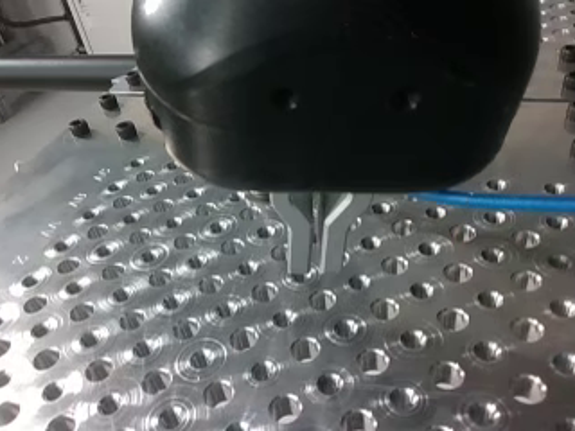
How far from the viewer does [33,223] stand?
23.5 cm

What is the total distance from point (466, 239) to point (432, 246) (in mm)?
12

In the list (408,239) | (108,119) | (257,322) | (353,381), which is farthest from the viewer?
(108,119)

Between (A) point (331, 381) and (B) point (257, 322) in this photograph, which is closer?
(A) point (331, 381)

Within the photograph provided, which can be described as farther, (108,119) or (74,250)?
(108,119)

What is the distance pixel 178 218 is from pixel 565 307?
14.3 cm

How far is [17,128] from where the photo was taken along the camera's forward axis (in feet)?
6.51

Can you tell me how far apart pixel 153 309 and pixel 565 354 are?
0.413 ft

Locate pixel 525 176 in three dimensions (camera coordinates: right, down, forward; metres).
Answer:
(0.092, -0.015, 0.213)

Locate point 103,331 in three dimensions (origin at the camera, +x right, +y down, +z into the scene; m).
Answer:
(-0.061, 0.038, 0.179)

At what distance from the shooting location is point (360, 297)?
176mm

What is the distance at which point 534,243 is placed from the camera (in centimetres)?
18.6

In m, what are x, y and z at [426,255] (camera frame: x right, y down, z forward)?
(0.048, 0.014, 0.188)

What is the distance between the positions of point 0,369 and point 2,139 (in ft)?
6.60

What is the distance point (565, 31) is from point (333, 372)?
25.7 centimetres

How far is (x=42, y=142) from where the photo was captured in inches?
73.56

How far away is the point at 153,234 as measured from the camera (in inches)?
8.54

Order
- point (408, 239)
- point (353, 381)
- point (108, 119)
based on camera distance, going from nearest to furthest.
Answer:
point (353, 381), point (408, 239), point (108, 119)

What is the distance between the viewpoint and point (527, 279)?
173 mm

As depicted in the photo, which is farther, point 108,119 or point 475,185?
point 108,119

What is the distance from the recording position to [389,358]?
0.16 m

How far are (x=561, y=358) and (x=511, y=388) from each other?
18 millimetres

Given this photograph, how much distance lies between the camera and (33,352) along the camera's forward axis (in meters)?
0.17
